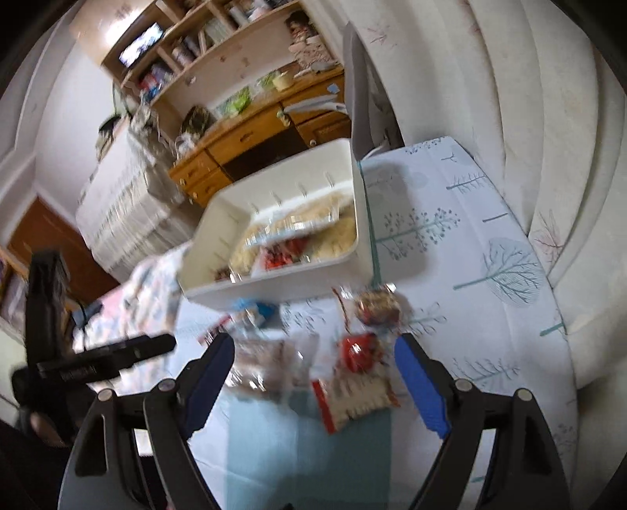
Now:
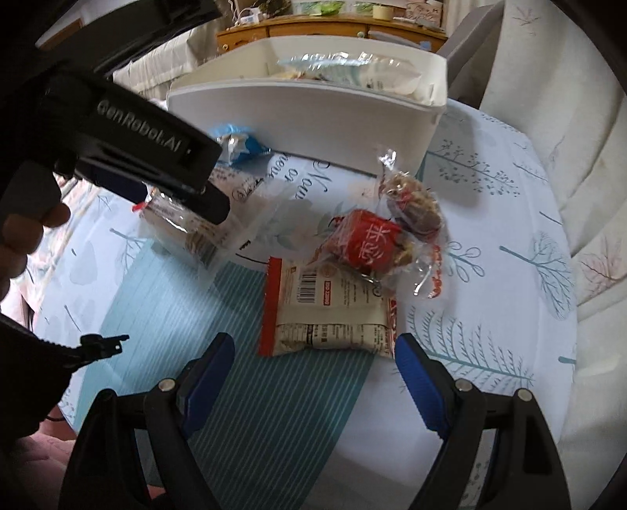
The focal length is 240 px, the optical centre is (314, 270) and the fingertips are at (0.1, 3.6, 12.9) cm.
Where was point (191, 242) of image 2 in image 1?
[265, 394]
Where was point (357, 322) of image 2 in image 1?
[370, 397]
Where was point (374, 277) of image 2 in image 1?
[367, 374]
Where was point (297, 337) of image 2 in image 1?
[344, 418]
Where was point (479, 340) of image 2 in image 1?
[457, 366]
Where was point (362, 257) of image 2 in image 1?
[356, 367]
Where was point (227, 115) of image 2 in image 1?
[235, 296]
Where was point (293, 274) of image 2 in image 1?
[328, 386]
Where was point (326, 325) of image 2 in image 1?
[355, 406]
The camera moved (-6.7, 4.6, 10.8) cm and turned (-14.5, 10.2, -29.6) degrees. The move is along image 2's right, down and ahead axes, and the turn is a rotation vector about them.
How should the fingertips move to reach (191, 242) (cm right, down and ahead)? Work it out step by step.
Match in image 1: (265, 394)
Lens distortion: too large to triangulate
Depth by eye ≈ 15.9 cm
Right of the camera ≈ -9.0 cm
Down from the camera ≈ -2.1 cm
Offset = (right, down, depth) - fingertips = (-9.0, -2.1, 15.9) - (0.1, 3.6, 12.9) = (-9.1, -5.7, 3.0) cm
Would closing now pinch that exact spot? no
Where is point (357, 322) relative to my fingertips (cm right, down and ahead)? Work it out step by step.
Match in image 1: (370, 397)
Lens distortion: large, but it mostly cancels out here
Corrected for the turn = (370, 397) rotated by (14.5, -10.2, 29.6) degrees = (277, 328)
Parallax in x = 277 - 357 = -80 px
Pixels from centre = 277 - 314 = -37 px
Depth = (focal length * move right - pixels from centre * move ahead) / parallax = (240 * (-6.7) - (-37) * 10.8) / (-80) = (-1608 - (-399.6)) / (-80) = -1208.4 / (-80) = 15.1 cm
Right of the camera = (x - centre x) * depth / focal length = (357 - 314) * 15.1 / 240 = 2.7 cm
Down from the camera = (y - centre y) * depth / focal length = (322 - 270) * 15.1 / 240 = 3.3 cm
Offset = (right, down, depth) - fingertips = (2.7, 3.3, 15.1) - (0.1, 3.6, 12.9) = (2.6, -0.3, 2.2) cm
Would closing now pinch that exact spot? no
